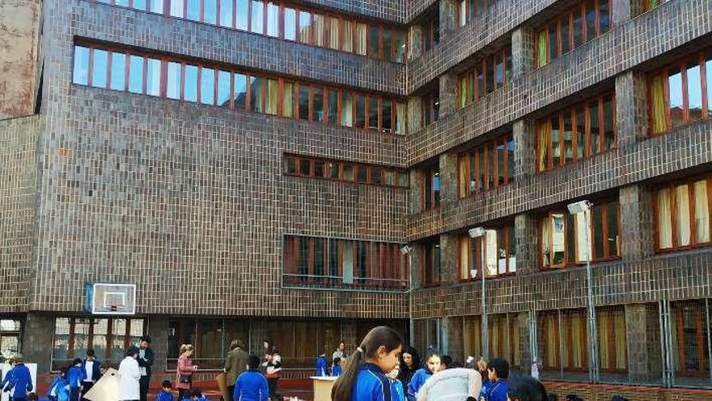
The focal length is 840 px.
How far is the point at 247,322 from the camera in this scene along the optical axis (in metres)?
34.8

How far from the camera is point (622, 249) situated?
81.4ft

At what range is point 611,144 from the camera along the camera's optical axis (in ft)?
86.1

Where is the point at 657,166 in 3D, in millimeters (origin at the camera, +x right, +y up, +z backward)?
(8502, 959, -23703)

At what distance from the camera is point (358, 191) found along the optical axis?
3672 cm

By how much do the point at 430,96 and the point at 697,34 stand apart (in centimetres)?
1667

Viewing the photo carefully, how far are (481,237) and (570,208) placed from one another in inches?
375

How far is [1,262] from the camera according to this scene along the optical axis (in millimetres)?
31047

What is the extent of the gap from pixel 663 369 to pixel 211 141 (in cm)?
1929

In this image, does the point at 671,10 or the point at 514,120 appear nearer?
the point at 671,10

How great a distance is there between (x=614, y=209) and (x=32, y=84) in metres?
28.2

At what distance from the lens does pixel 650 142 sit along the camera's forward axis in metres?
24.0

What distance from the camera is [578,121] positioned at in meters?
28.1

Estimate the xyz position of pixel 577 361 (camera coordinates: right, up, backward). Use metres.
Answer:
(7.04, -5.13, -26.75)

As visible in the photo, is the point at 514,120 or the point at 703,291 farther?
the point at 514,120

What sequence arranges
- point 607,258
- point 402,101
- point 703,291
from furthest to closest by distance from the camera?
point 402,101
point 607,258
point 703,291

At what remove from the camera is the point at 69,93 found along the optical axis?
103 ft

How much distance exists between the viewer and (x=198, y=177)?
33.2 meters

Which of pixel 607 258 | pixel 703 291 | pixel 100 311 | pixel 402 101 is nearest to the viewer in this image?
pixel 703 291

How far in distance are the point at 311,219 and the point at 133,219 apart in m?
7.41

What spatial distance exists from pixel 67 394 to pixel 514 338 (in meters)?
16.4

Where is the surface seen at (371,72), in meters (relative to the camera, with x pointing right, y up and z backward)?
(0.71, 5.77, -37.91)

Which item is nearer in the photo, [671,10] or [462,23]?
[671,10]
